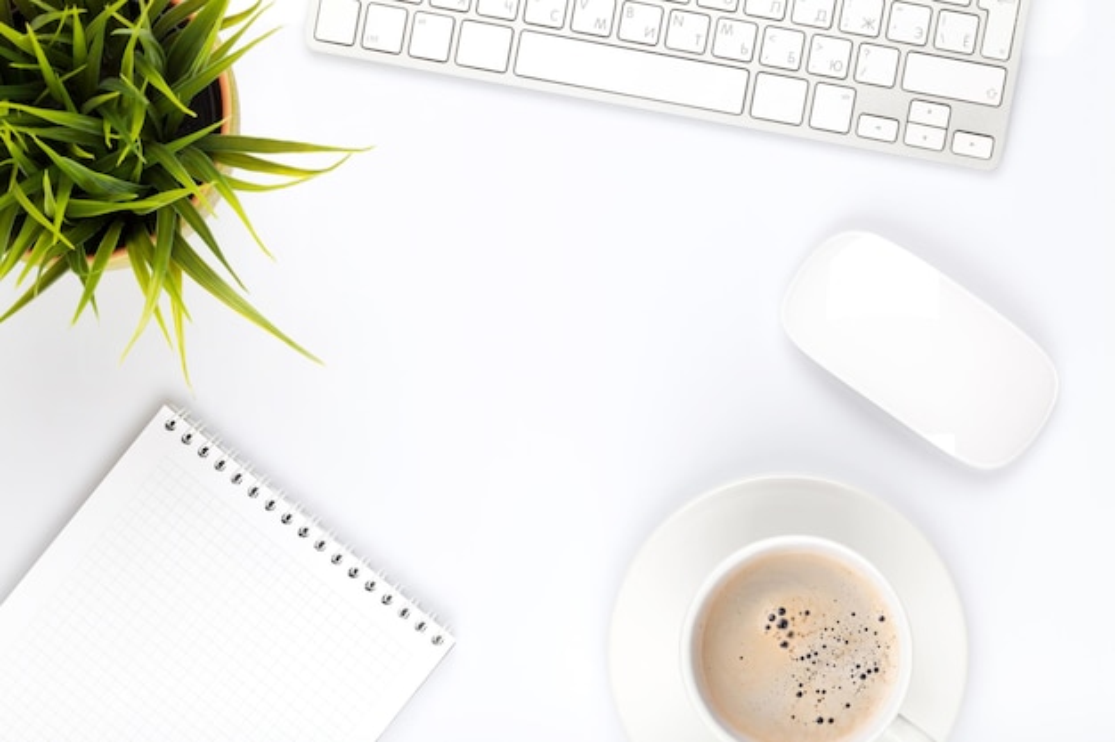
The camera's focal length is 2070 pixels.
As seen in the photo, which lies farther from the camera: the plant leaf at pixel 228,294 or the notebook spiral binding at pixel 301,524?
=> notebook spiral binding
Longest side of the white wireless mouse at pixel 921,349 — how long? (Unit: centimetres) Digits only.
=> 11.3
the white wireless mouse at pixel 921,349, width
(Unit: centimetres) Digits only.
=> 5.7
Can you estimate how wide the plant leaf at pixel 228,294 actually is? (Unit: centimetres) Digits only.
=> 0.6
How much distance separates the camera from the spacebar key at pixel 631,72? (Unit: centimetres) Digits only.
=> 82.0
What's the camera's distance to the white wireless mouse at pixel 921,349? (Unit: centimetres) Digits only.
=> 82.1
